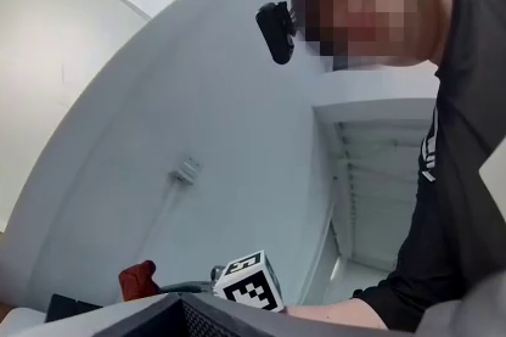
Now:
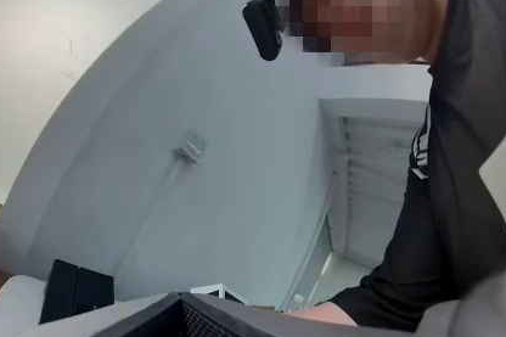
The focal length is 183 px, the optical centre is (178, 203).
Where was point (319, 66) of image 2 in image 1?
[314, 73]
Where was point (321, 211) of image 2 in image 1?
[325, 217]
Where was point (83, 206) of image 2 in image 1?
[81, 234]
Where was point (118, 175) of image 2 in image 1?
[114, 202]
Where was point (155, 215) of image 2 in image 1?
[154, 239]
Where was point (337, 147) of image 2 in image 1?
[335, 153]
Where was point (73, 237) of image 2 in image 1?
[72, 266]
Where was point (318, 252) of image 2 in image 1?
[325, 258]
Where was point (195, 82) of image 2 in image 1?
[186, 102]
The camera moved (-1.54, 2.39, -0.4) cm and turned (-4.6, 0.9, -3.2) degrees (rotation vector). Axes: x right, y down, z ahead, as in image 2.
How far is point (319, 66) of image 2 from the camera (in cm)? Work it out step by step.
In image 1: (314, 73)
Lens distortion: too large to triangulate
Depth ~ 111.7 cm
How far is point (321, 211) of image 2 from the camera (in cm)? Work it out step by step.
In image 1: (325, 217)
Lens distortion: too large to triangulate
Depth ~ 178.9 cm
